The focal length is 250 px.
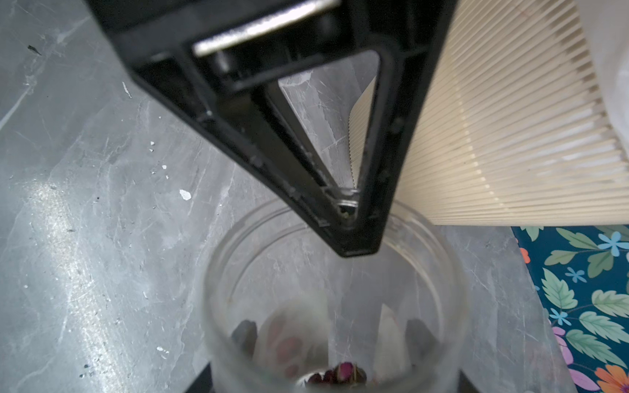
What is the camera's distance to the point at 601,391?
0.44m

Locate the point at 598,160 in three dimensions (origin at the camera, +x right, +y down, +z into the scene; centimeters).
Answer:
(14.0, -1.7, 11.5)

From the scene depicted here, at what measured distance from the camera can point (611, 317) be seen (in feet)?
1.31

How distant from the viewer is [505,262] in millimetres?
455

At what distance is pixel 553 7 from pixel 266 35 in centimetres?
16.9

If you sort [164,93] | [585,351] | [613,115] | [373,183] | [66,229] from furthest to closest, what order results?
1. [585,351]
2. [66,229]
3. [613,115]
4. [373,183]
5. [164,93]

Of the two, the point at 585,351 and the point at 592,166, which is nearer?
the point at 592,166

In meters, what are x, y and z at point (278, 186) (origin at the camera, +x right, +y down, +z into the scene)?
(-0.010, -0.003, 0.072)

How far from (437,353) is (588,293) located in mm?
583

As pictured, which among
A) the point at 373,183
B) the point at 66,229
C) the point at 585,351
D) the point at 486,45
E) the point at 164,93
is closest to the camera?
the point at 164,93

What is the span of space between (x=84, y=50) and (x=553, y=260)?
776mm

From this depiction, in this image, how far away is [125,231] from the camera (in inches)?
10.28

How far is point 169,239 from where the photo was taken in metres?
0.27

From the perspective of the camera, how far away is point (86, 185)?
0.26 m

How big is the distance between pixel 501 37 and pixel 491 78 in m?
0.02

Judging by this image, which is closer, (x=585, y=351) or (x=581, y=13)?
(x=581, y=13)

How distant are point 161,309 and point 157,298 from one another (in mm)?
12

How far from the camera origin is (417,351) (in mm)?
79

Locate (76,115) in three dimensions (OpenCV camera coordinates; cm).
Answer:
(-24.8, -7.9, 26.5)

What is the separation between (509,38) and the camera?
0.14 metres

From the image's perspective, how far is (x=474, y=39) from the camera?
0.546 ft

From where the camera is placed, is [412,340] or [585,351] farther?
[585,351]

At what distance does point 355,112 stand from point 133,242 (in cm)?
31.0
